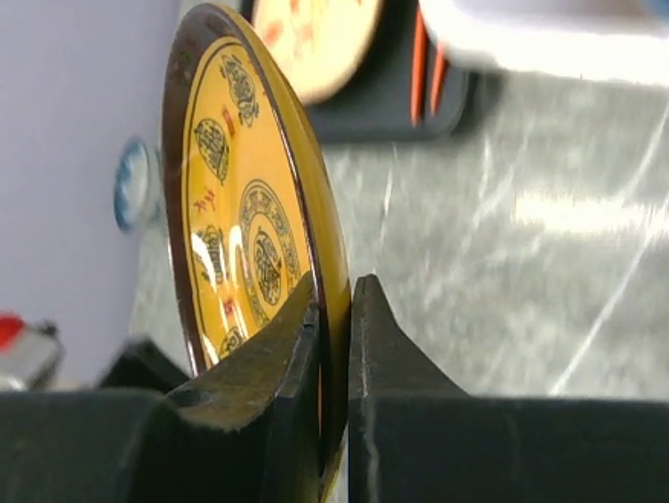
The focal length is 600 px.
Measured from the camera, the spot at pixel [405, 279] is 0.448 m away.
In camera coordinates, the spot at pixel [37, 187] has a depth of 0.814 m.
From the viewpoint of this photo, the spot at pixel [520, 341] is 0.366 m away.
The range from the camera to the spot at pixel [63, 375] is 0.872 m.
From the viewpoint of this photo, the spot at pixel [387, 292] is 0.462 m away.
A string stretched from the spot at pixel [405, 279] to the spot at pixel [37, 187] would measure 0.590 m.
